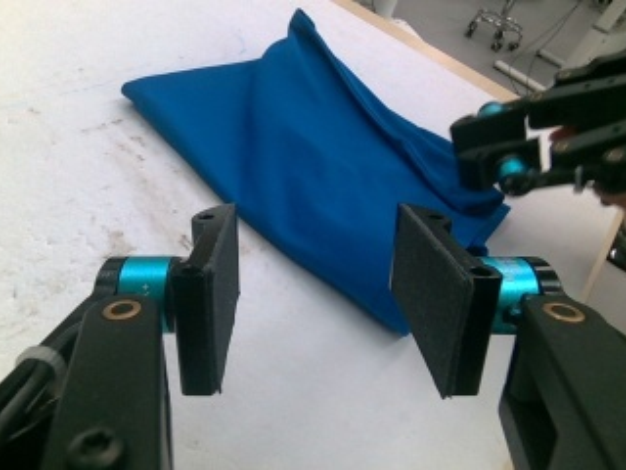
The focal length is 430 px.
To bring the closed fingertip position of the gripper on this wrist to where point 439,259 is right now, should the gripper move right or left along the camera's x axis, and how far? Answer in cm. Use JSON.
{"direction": "right", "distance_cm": 2.5}

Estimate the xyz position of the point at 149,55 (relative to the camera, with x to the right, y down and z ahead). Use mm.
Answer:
(-123, -135, 310)

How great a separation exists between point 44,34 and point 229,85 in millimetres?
141

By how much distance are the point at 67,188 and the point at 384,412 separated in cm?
18.1

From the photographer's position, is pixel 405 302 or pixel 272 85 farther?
pixel 272 85

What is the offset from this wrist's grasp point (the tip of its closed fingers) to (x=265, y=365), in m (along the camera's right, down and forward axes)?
(-0.021, 0.051, 0.061)

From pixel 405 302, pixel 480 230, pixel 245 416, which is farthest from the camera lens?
pixel 480 230

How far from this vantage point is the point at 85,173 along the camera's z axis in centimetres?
21.2

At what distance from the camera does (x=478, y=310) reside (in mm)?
80

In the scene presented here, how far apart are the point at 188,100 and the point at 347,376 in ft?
0.64

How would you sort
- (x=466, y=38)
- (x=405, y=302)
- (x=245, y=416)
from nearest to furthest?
(x=405, y=302) → (x=245, y=416) → (x=466, y=38)

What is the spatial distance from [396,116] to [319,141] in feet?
0.25

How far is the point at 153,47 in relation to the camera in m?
0.32

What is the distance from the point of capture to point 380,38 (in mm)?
481

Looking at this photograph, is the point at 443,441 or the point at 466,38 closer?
the point at 443,441

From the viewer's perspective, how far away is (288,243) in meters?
0.21

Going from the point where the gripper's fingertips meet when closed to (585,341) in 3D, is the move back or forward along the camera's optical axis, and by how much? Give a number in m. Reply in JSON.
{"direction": "back", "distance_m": 0.045}

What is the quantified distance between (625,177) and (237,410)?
19.8 centimetres

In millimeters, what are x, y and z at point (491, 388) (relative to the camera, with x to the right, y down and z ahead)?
(82, 71, 202)

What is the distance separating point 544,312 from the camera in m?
0.07

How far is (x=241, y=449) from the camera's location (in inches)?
5.88

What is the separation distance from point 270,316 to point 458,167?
0.438 ft

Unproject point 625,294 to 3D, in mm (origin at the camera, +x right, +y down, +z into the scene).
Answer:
(1003, 193, 1443)

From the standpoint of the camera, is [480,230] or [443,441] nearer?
[443,441]

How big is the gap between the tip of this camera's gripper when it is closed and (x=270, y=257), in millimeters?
105

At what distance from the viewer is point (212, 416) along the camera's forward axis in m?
0.15

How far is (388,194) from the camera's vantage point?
0.871ft
